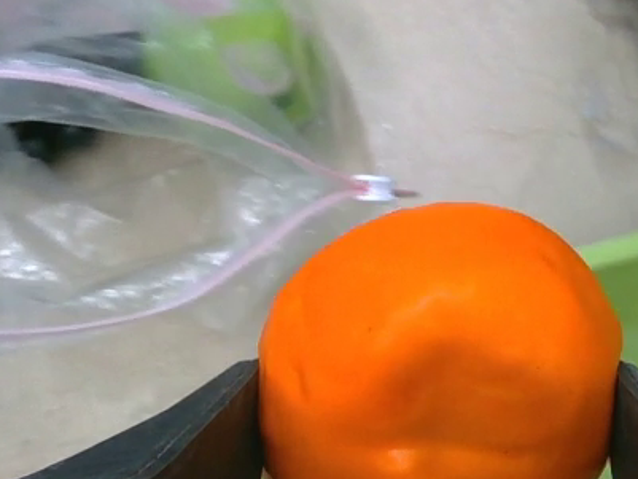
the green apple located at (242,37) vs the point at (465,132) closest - The green apple located at (242,37).
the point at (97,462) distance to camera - 100 mm.
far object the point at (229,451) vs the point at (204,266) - The point at (204,266).
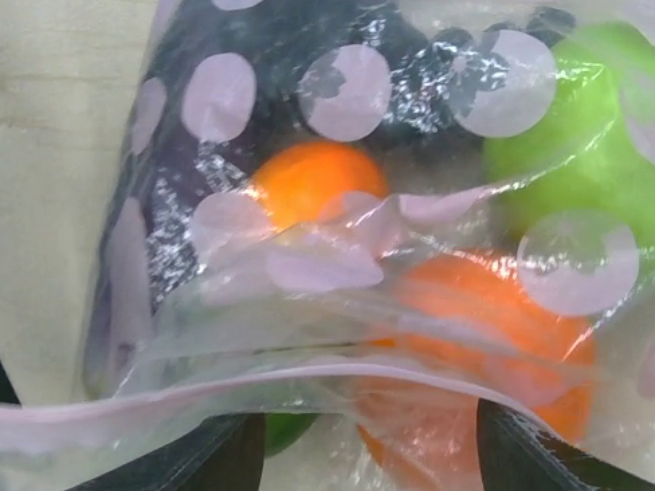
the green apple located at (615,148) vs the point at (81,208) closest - The green apple located at (615,148).
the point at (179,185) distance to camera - 173 mm.
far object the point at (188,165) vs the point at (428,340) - The point at (188,165).
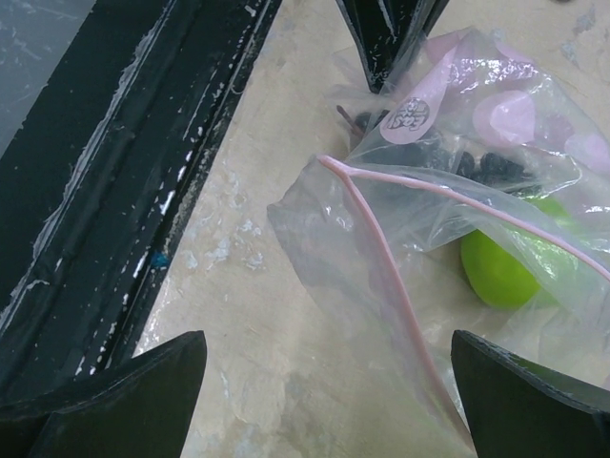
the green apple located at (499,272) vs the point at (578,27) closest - The green apple located at (499,272).
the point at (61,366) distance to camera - 260 mm.
